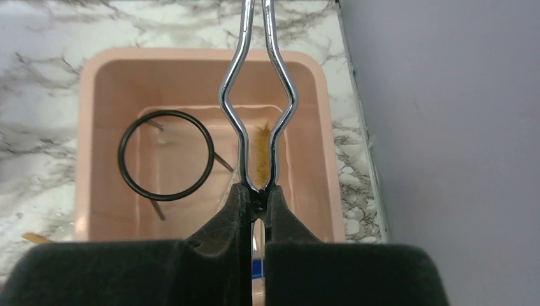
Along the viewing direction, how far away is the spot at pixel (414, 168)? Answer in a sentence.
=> That's 14.4 inches.
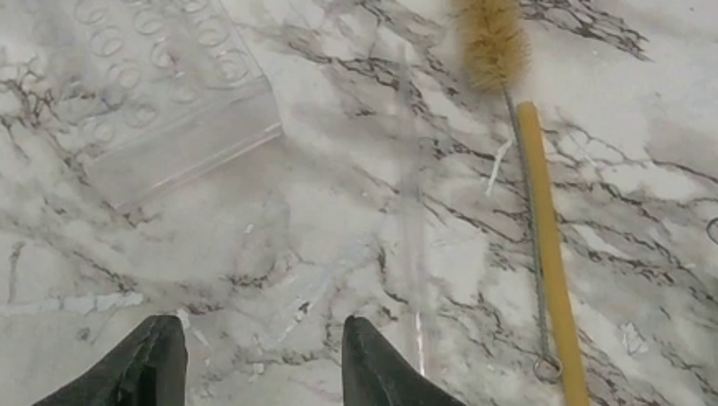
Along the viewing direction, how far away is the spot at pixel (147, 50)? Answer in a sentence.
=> That's 12.2 inches.
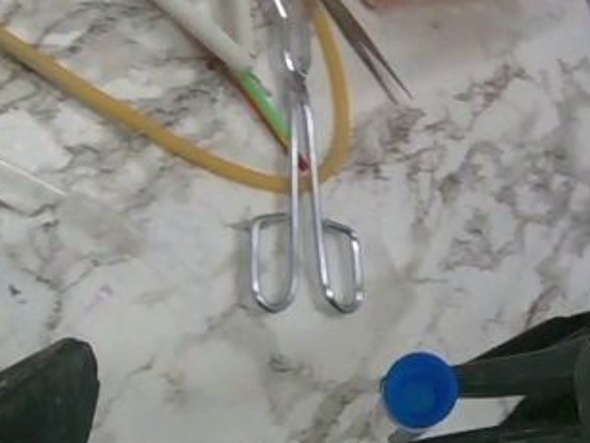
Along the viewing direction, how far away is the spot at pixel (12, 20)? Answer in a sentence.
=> That's 13.7 inches.
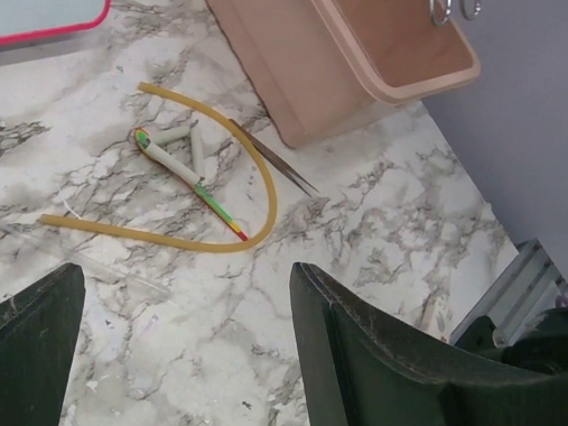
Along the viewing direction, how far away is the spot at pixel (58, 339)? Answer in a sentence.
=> That's 4.5 inches.
